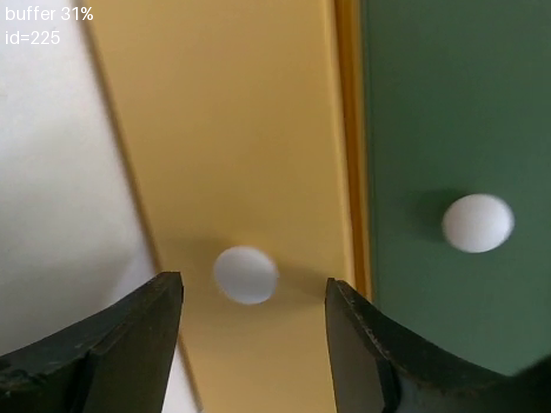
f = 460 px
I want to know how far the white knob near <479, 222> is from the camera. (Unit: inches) 6.0 in
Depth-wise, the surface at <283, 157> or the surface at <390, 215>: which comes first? the surface at <283, 157>
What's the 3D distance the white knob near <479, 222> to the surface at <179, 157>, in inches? 3.9 in
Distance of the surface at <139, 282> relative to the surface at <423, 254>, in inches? 4.1 in
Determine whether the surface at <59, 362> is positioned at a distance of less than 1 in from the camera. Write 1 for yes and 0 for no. 0
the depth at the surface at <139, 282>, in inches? 6.5 in
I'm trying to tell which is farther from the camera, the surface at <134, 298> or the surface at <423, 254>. the surface at <423, 254>
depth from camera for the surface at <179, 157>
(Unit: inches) 5.6 in
